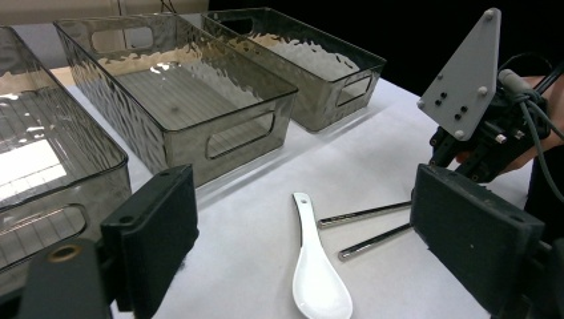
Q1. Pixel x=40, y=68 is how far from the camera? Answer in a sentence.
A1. The depth of pixel x=40, y=68 is 26.4 centimetres.

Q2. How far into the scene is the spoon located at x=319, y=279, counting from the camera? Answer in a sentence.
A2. The picture puts the spoon located at x=319, y=279 at a depth of 23.0 centimetres.

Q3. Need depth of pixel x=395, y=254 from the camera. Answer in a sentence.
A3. Measured from the camera, pixel x=395, y=254 is 26.1 centimetres away.

